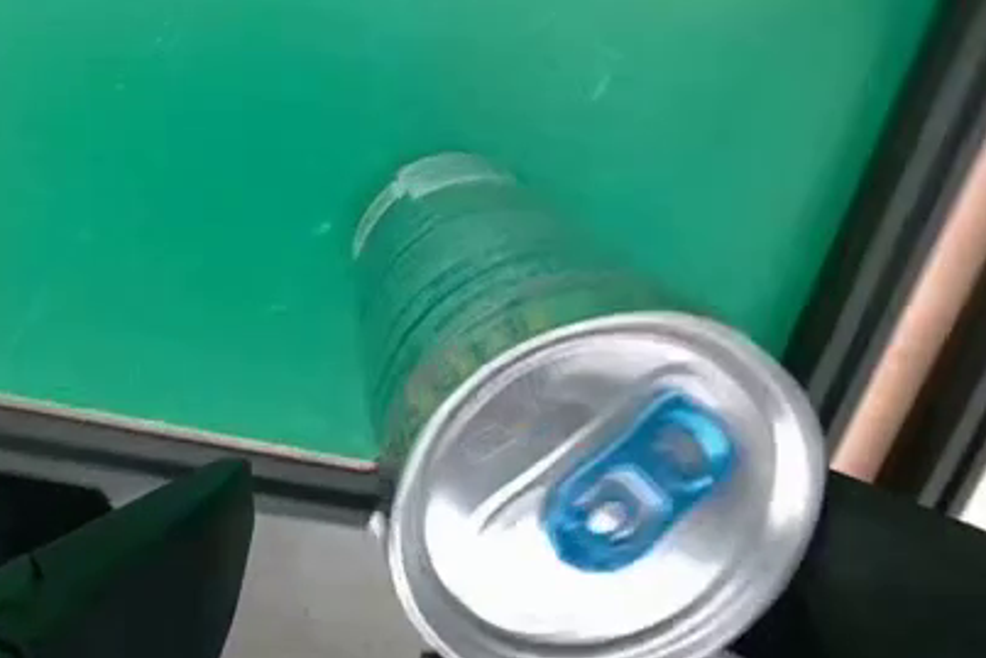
- Sideways and up-down adjustment to point the claw at the can near <598, 429>? (in cm)
- You'd go 0.6 cm right and 1.8 cm up.
- How far away does the can near <598, 429> sit from the point where this was shot? (in cm)
- About 8.8 cm.
